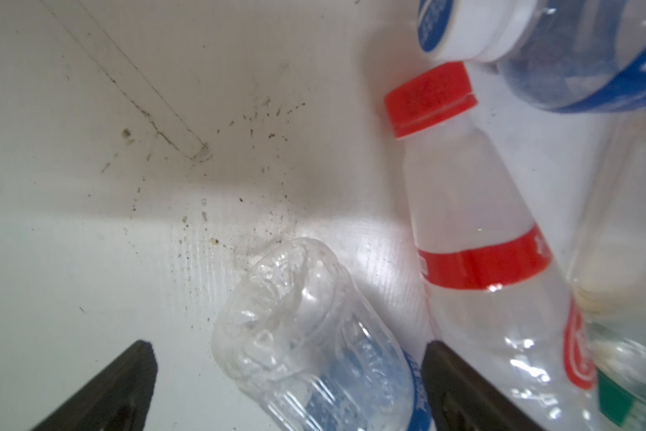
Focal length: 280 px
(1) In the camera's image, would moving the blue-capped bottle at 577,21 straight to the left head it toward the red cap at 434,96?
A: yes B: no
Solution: A
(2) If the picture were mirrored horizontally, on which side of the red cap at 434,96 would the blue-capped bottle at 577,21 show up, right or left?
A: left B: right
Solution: A
